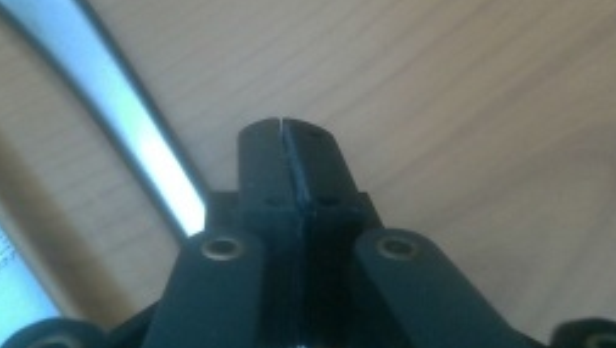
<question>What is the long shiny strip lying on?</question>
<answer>A wood-grain surface.</answer>
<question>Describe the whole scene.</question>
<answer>A black two-fingered gripper with its jaws closed reaches up from the bottom of the photo over a brown wood-grain surface. A long, shiny, dark-edged strip runs diagonally on the left, and part of a pale bluish object shows at the lower left edge. The right side of the surface is mostly clear.</answer>
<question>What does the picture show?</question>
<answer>A slightly blurry view of a closed black gripper over a wood-grain surface, with a long shiny object to its left.</answer>
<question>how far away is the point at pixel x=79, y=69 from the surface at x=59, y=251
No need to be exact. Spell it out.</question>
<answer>four centimetres</answer>
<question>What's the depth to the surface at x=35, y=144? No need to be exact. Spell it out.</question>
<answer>eleven centimetres</answer>
